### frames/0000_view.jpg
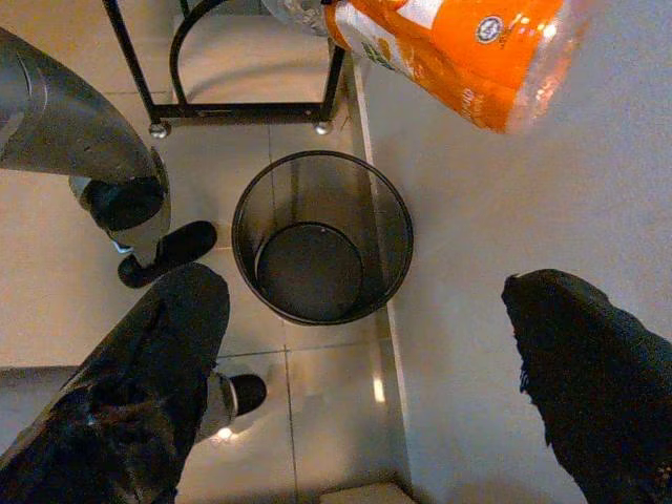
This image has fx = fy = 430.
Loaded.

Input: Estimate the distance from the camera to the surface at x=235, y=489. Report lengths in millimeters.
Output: 692 mm.
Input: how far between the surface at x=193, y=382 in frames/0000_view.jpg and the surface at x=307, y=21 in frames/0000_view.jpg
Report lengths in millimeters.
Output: 185 mm.
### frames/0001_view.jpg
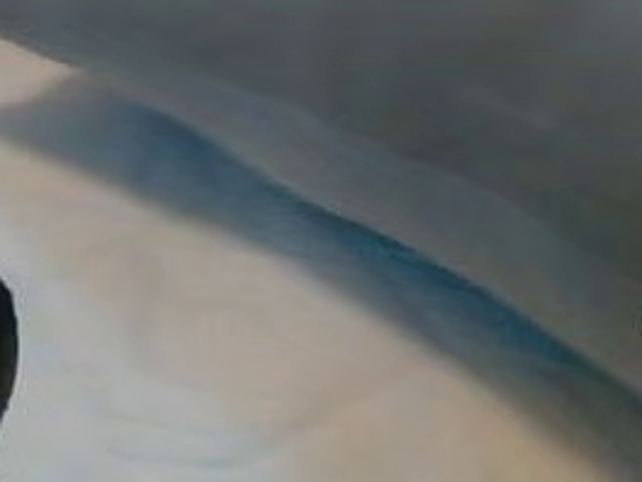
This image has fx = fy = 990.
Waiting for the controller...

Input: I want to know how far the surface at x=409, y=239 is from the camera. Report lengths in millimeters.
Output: 269 mm.
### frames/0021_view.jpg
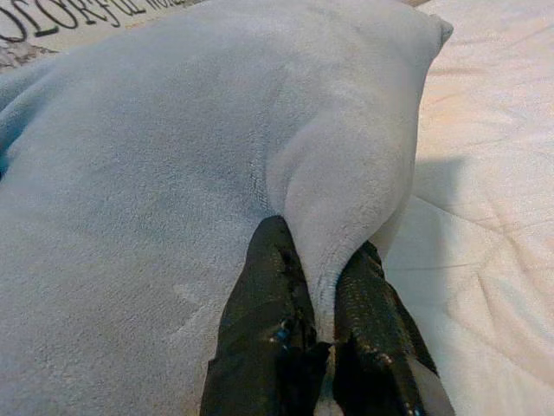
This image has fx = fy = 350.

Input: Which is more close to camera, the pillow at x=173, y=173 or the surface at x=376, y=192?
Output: The surface at x=376, y=192.
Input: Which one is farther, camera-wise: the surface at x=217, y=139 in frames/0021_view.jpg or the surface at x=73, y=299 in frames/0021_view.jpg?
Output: The surface at x=217, y=139 in frames/0021_view.jpg.
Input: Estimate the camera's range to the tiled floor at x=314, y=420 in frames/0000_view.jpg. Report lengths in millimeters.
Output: 718 mm.
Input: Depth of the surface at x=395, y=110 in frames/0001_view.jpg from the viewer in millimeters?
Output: 241 mm.
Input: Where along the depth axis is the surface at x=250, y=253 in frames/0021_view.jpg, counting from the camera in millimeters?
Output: 76 mm.
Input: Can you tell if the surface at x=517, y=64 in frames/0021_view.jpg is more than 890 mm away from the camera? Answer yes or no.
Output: No.
